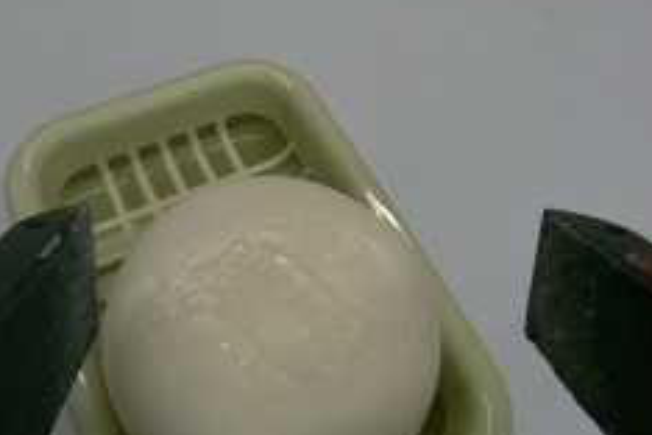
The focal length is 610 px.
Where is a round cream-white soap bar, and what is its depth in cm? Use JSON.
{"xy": [271, 316], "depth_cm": 11.1}
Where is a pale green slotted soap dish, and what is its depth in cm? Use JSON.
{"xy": [235, 121], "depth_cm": 17.2}
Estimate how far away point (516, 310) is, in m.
0.168
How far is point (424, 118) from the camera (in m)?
0.200
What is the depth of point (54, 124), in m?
0.154
